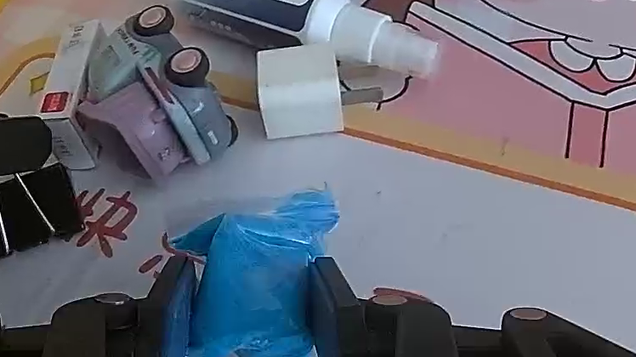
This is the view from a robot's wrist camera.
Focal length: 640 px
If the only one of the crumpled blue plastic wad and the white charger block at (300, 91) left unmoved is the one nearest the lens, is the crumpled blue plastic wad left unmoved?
Yes.
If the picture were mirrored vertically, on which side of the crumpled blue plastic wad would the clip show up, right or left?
Left.
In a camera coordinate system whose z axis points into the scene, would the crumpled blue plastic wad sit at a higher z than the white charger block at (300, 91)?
No.
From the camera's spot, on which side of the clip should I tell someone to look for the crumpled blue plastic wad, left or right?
Right.
